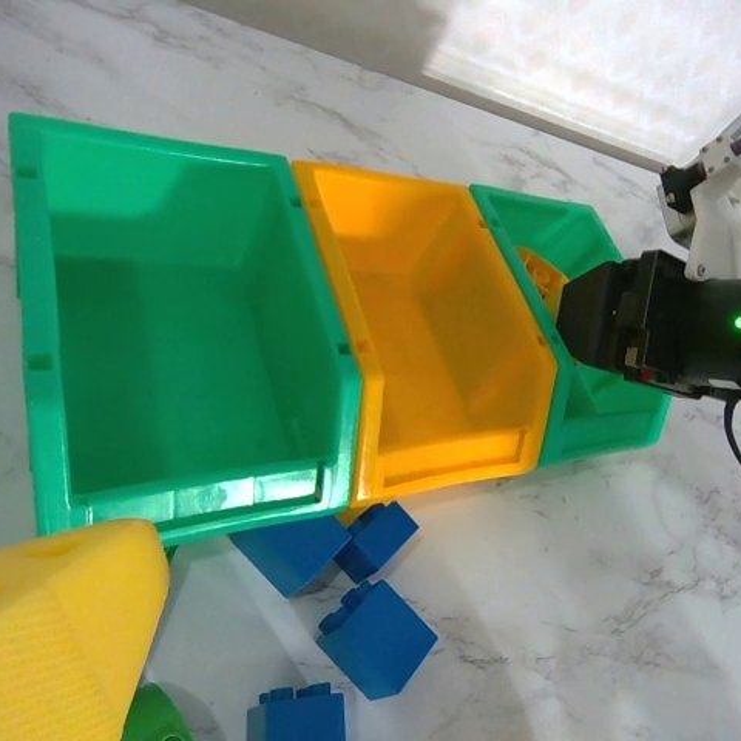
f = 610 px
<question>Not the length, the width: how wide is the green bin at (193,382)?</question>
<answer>11.9 cm</answer>
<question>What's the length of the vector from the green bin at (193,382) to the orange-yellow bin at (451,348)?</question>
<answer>15.7 cm</answer>
